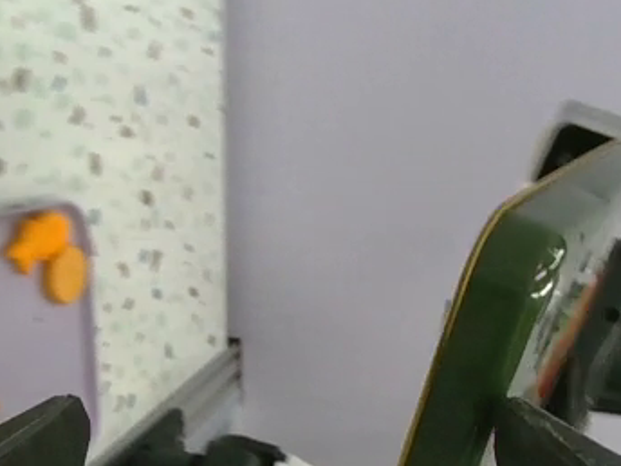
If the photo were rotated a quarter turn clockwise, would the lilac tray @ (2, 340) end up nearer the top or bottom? top
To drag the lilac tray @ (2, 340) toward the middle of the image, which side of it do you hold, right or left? right
